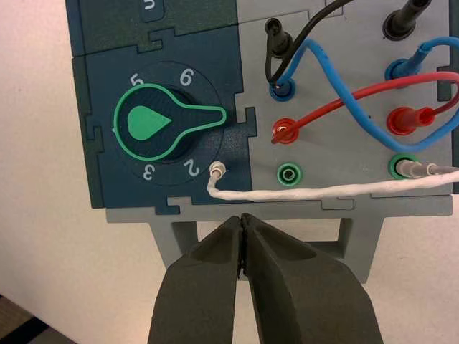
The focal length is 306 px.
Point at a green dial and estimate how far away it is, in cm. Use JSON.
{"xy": [155, 126], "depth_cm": 16.8}
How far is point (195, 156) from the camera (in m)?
0.185
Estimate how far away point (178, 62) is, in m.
0.182
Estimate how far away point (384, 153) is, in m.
0.158
